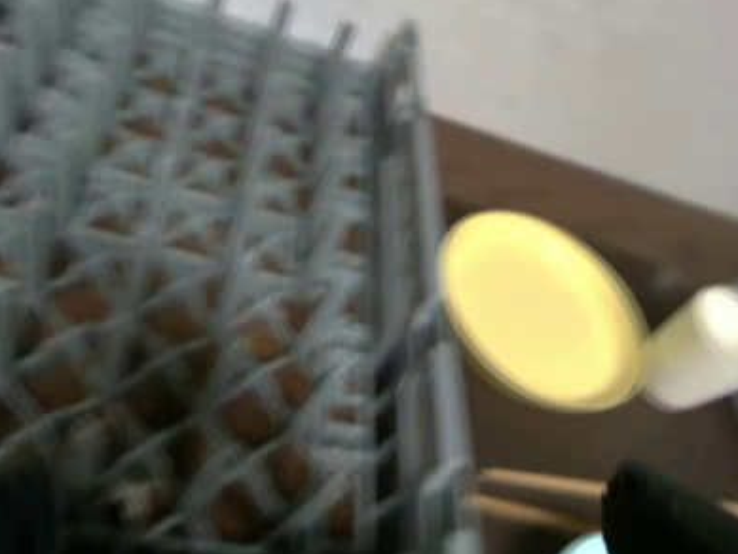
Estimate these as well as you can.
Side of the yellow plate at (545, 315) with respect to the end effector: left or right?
right
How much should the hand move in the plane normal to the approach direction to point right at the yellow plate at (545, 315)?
right: 0.174m, down: 0.184m
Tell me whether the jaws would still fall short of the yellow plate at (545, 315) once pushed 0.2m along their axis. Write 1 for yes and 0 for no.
1
